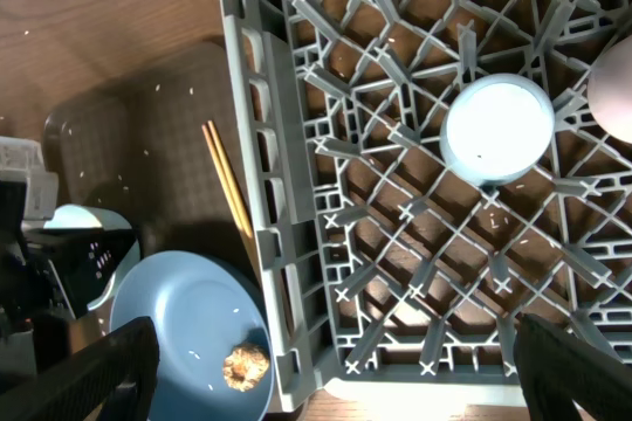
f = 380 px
Operator: Check whether the light blue cup located at (497, 126) lies right of the TCP. Reply YES or NO.
Robot: YES
Operator: If the gripper moves 8 cm in the direction it points, is it still short of the light blue cup located at (497, 126), or not? Reply YES or NO.
Robot: YES
